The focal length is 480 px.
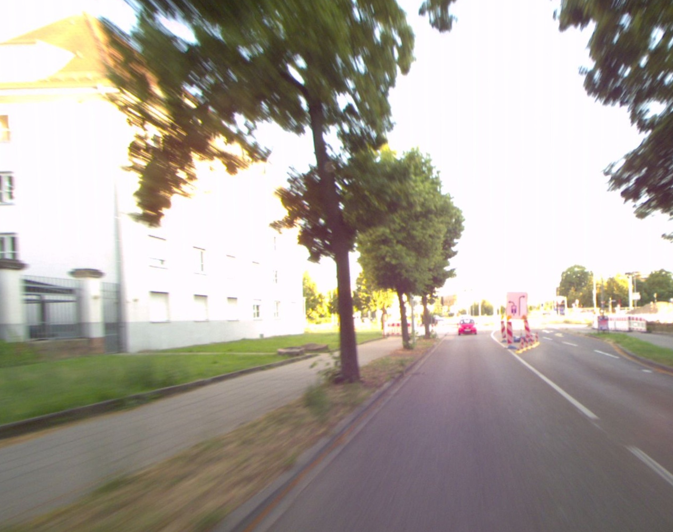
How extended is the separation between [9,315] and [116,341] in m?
5.52

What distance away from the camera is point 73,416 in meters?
8.64

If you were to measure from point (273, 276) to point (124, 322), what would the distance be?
16.9m

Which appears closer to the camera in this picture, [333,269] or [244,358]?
[333,269]

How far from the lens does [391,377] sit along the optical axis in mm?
12459

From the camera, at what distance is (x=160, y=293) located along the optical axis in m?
26.9

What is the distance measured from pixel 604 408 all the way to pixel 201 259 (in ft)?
88.9

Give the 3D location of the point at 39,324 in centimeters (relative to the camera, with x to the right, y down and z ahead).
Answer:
(-1008, 228, 2046)

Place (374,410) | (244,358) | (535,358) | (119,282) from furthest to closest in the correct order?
(119,282) > (244,358) > (535,358) > (374,410)

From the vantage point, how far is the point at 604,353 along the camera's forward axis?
1640 cm

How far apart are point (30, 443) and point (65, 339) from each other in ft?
61.9

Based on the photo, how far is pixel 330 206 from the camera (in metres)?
10.6

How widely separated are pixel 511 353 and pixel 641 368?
631 cm

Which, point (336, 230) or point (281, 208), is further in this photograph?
point (281, 208)

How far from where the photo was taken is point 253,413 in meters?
8.87

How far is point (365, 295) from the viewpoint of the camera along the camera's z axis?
6964 cm

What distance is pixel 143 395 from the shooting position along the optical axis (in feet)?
34.8

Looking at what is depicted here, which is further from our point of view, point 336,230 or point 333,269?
point 333,269

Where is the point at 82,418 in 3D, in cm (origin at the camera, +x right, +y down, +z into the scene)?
(-374, 243, 854)

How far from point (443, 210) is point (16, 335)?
608 inches

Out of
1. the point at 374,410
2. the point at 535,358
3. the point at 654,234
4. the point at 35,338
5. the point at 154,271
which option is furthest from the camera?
the point at 154,271

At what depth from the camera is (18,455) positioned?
23.1 ft

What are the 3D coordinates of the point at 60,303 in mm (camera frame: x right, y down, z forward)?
(-10013, 1601, 21828)
